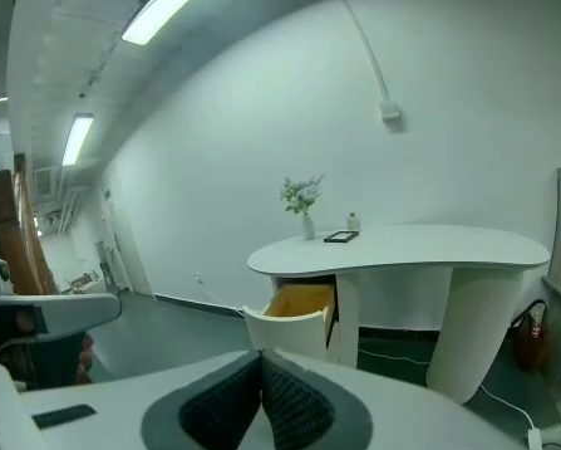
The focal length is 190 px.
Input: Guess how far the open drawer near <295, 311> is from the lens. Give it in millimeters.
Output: 766 millimeters
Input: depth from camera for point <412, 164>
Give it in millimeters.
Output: 862 millimeters
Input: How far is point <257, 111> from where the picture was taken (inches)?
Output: 46.2 inches
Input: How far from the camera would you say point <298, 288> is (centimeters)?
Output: 74.9 centimeters
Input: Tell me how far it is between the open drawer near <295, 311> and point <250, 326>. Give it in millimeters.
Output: 305 millimeters
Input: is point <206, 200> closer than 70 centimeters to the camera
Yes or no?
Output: No
